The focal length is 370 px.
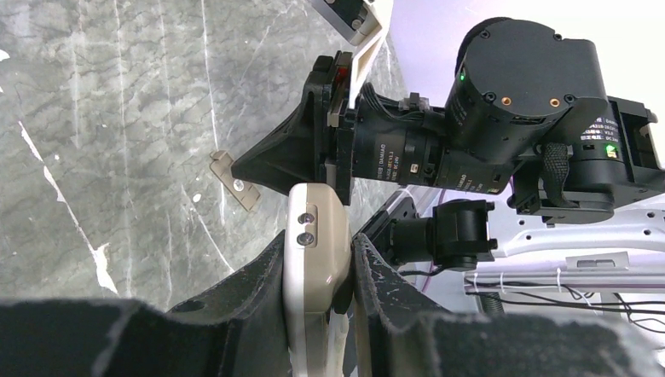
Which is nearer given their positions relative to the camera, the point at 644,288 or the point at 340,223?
the point at 340,223

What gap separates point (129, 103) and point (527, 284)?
75.8 cm

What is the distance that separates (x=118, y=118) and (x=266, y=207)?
0.147 meters

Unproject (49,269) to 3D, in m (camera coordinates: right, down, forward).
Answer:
(-0.163, 0.047, 0.212)

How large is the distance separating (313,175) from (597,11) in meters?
0.557

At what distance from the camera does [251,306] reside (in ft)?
0.251

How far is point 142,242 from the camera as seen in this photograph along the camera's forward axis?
0.257 m

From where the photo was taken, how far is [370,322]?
0.067m

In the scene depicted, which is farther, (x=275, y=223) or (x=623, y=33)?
(x=623, y=33)

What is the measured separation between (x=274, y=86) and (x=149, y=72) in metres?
0.138

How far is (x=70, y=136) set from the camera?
9.15 inches

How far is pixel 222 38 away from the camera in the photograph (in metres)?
0.346

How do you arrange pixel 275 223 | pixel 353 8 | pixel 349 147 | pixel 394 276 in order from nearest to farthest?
pixel 394 276, pixel 353 8, pixel 349 147, pixel 275 223

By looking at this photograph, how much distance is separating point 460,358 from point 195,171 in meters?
0.297

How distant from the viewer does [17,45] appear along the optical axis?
0.218m

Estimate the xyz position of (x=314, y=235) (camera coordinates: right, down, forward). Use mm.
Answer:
(-5, 14, 110)

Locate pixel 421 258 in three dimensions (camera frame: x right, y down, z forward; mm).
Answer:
(123, 96, 505)

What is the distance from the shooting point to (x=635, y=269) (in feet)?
2.139

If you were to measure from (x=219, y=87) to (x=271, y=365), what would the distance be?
0.293 m

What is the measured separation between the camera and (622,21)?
1.755 feet

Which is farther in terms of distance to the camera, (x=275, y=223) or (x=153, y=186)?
(x=275, y=223)

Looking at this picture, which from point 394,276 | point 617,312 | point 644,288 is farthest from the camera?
point 617,312

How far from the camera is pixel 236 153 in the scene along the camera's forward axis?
0.339 meters
